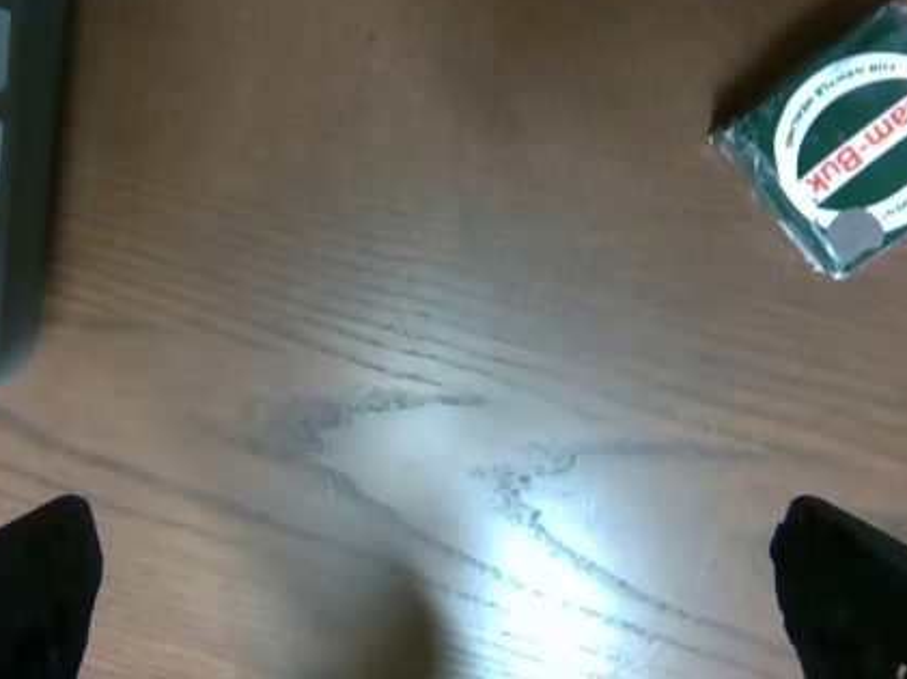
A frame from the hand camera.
Query: For alignment with the small green Zam-Buk box near (871, 139), would you move the gripper left or right?
Result: For alignment with the small green Zam-Buk box near (871, 139), the direction of travel is right.
Query: From the wrist camera's point of view, how high or low is the small green Zam-Buk box near (871, 139) relative to the gripper's aim?
Result: The up/down offset of the small green Zam-Buk box near (871, 139) from the tool axis, in the end effector's frame, is 0.8 in up.
